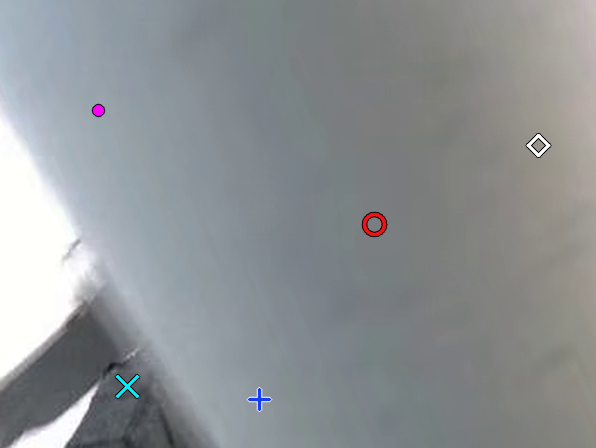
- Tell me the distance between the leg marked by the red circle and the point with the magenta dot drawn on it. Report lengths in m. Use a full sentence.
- The direct distance between the leg marked by the red circle and the point with the magenta dot drawn on it works out to 0.02 m.
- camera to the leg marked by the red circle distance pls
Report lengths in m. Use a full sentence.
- The leg marked by the red circle lies at roughly 0.04 m from the camera.
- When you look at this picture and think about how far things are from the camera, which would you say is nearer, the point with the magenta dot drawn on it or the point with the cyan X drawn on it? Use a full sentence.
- Of the point with the cyan X drawn on it and the point with the magenta dot drawn on it, the one nearer the lens is the point with the magenta dot drawn on it.
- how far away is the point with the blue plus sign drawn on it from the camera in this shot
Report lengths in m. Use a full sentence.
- The photo places the point with the blue plus sign drawn on it at a depth of 0.05 m.
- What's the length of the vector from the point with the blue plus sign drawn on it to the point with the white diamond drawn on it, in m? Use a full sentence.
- A straight line from the point with the blue plus sign drawn on it to the point with the white diamond drawn on it would be 0.03 m long.
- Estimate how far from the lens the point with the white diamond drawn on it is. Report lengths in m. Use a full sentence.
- The photo places the point with the white diamond drawn on it at a depth of 0.05 m.
